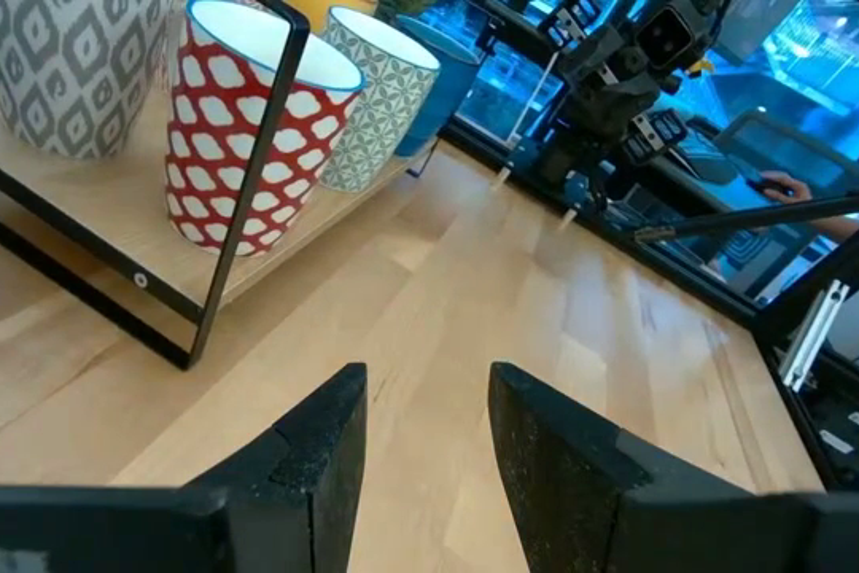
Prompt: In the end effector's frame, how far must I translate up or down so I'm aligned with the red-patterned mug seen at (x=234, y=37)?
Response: up: 8.2 centimetres

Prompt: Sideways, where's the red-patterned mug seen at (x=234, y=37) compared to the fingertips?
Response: left: 7.0 centimetres

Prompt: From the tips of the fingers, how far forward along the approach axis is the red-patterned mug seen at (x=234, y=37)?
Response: approx. 13.7 centimetres

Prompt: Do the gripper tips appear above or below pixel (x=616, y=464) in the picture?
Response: above

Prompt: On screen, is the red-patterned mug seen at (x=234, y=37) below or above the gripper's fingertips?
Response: above

